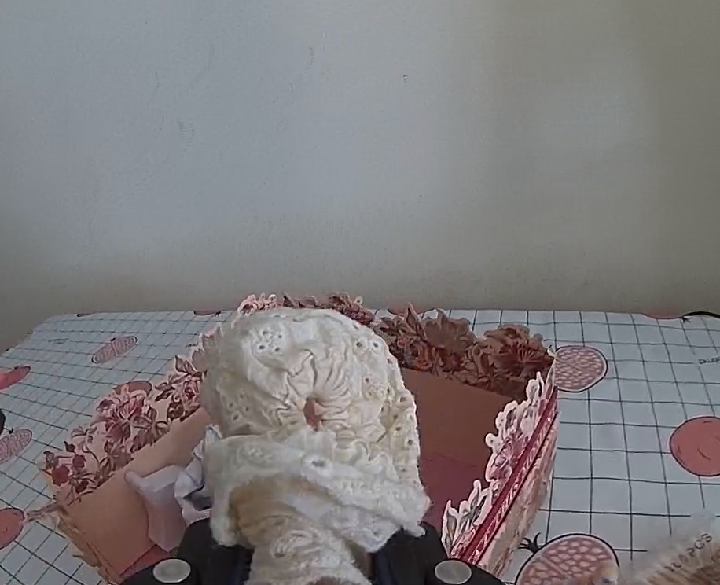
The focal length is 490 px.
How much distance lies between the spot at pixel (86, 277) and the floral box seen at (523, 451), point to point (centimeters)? Just about 87.0 cm.
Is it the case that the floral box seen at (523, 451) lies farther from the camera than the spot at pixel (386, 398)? Yes
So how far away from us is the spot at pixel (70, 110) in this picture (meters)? It's 0.662 m away.
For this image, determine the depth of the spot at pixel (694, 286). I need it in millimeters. The camera is 466 mm from the spot at pixel (694, 286).
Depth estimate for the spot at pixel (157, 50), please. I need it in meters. Close to 0.566 m.
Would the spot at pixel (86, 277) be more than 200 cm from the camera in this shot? No
